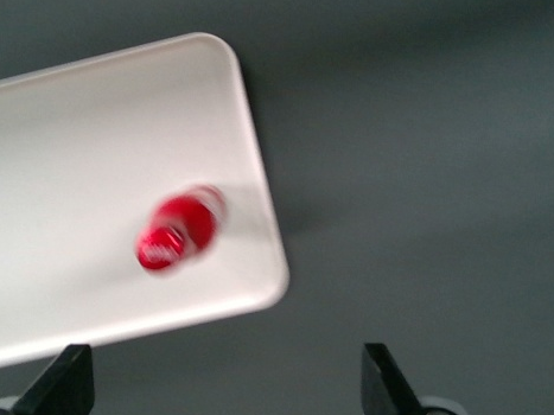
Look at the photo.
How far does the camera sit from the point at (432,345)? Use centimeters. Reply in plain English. The scene depth at the point at (432,345) is 44.4 cm.
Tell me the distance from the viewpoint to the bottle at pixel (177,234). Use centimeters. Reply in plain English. Looking through the camera, the bottle at pixel (177,234) is about 28.6 cm away.
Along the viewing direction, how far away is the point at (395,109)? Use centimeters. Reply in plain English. The point at (395,109) appears at a camera distance of 41.6 cm.
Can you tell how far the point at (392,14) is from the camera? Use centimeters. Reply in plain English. The distance from the camera to the point at (392,14) comes out to 40.5 cm.
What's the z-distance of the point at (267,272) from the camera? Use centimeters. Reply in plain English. The point at (267,272) appears at a camera distance of 42.9 cm.
